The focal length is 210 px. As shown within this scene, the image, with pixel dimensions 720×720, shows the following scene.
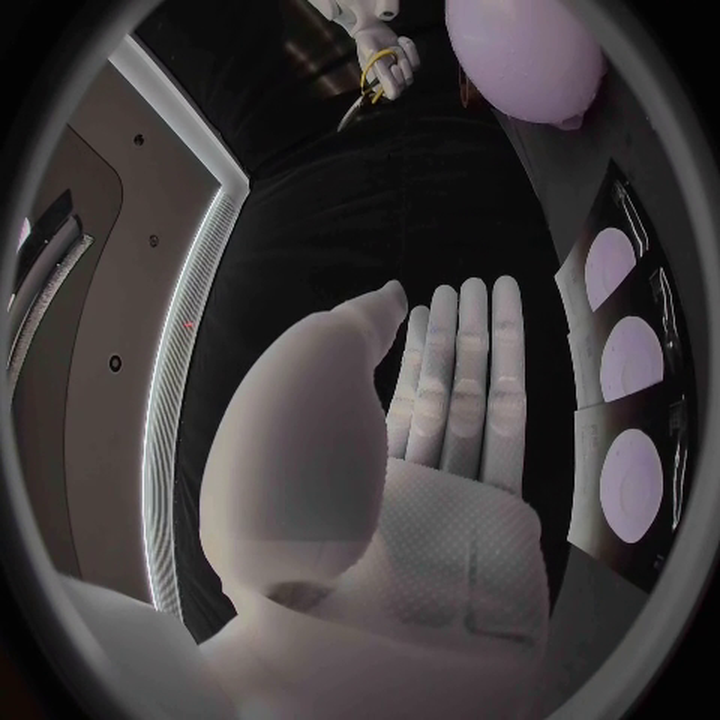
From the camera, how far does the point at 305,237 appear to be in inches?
33.86

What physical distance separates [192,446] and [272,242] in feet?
3.183

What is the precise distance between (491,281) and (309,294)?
0.648 meters

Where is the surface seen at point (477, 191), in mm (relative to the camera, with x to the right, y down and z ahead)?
(450, -528, 607)

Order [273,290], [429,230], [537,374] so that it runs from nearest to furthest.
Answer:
[537,374], [429,230], [273,290]

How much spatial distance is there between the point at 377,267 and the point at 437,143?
64.6 cm

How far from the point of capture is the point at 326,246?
796 millimetres

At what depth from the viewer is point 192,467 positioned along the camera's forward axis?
78.8cm

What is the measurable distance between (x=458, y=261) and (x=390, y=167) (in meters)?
0.534

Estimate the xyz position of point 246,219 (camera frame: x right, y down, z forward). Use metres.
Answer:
(-0.774, -0.762, 1.113)

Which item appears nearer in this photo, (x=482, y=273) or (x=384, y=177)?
(x=482, y=273)

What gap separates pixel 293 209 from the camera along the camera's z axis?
37.43 inches

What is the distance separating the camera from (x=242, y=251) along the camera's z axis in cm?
103.4

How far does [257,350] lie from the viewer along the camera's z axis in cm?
80.3

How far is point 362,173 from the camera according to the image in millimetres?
830

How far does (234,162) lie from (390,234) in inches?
49.47

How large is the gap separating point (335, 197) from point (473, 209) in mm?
624

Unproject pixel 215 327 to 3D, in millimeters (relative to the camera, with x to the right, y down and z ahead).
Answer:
(-817, -149, 954)

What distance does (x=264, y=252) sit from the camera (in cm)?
94.8

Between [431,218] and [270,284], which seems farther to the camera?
[270,284]

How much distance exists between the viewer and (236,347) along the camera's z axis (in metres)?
0.856

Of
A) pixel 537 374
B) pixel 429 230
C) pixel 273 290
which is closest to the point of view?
pixel 537 374

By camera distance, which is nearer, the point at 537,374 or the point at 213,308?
the point at 537,374
